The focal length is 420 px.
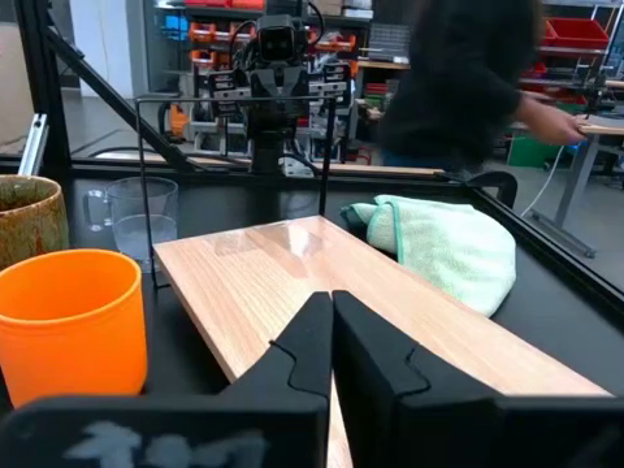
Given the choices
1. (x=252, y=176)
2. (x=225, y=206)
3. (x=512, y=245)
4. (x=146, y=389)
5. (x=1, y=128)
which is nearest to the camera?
(x=146, y=389)

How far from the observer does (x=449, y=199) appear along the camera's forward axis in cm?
71.9

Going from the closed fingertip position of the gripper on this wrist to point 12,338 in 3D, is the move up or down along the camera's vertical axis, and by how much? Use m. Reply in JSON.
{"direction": "down", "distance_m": 0.035}

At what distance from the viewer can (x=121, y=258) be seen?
0.270 metres

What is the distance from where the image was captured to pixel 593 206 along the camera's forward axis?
331.8 centimetres

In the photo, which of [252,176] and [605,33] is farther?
[605,33]

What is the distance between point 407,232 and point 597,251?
2564 millimetres

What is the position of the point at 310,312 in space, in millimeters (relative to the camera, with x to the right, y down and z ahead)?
(-1, 17, 90)

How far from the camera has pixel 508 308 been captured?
419 millimetres

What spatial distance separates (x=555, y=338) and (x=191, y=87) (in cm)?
232.6

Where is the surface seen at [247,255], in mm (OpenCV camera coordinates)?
(-60, 20, 386)

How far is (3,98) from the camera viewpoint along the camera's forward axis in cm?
308.1

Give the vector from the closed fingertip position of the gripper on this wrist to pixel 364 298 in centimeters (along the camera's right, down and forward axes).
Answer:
(3.6, 3.1, 22.3)

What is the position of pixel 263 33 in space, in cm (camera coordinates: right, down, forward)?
(-6.1, -24.7, 51.5)

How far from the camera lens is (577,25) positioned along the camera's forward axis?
11.059ft

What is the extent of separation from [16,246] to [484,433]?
0.321 m

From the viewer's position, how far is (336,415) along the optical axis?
0.713 ft

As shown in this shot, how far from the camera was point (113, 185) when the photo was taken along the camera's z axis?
1.438 feet

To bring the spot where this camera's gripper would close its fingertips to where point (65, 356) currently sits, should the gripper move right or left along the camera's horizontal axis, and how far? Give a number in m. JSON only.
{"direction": "left", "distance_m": 0.136}

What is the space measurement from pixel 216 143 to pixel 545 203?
242.2 centimetres

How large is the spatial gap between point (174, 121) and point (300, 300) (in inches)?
153.69

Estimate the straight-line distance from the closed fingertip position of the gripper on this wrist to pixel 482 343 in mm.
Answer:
222

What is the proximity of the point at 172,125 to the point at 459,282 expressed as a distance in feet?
12.854

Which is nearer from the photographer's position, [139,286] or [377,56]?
[139,286]

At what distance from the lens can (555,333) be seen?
38.7 centimetres

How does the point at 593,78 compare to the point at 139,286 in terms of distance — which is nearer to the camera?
the point at 139,286

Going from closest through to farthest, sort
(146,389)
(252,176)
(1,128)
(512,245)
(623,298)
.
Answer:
(146,389) → (623,298) → (512,245) → (252,176) → (1,128)
